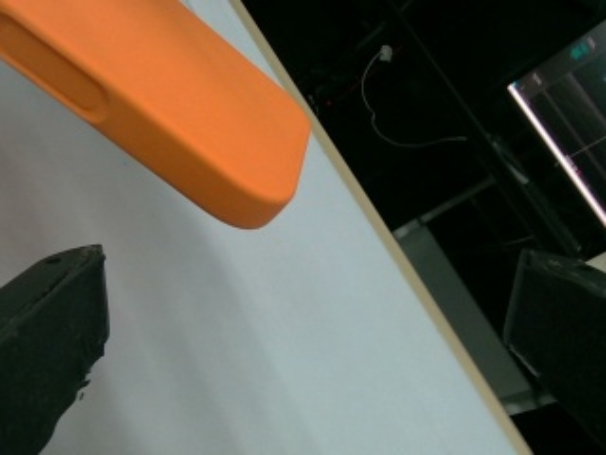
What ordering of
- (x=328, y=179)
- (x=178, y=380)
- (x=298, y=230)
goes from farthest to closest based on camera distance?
(x=328, y=179)
(x=298, y=230)
(x=178, y=380)

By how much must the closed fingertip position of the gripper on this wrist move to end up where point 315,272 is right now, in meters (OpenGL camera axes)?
(0.009, -0.023, -0.166)

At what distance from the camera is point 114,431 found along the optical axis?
0.13 metres

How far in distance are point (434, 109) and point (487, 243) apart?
516mm

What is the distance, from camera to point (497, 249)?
1486 millimetres

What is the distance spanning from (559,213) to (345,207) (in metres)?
1.09

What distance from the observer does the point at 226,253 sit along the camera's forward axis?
0.727 ft

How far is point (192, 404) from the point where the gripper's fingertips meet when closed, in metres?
0.09

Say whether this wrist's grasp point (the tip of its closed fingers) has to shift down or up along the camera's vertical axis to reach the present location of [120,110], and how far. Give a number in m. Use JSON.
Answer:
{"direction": "up", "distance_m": 0.031}

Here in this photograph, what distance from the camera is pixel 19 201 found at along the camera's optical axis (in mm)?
146

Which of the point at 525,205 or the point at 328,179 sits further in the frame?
the point at 525,205

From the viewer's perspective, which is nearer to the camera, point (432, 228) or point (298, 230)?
point (298, 230)

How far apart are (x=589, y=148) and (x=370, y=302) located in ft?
3.68

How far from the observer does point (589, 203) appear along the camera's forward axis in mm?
1184

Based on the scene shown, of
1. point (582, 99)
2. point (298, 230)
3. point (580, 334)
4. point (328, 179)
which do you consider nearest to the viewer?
point (580, 334)

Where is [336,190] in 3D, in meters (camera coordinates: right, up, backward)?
(0.029, 0.034, -0.381)

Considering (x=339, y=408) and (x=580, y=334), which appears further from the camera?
(x=339, y=408)

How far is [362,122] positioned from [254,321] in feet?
4.62

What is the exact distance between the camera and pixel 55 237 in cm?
15.0

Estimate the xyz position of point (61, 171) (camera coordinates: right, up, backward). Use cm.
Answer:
(-10.4, 2.4, -16.7)

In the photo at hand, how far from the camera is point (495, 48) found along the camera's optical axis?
1217 millimetres

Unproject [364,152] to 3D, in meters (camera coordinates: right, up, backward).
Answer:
(0.211, 0.262, -1.465)

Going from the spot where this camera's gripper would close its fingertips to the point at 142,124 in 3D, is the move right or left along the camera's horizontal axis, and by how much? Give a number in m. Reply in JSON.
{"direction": "left", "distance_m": 0.032}

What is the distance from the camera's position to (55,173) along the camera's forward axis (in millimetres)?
165

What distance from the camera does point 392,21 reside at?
98.9cm

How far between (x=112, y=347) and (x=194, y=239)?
74mm
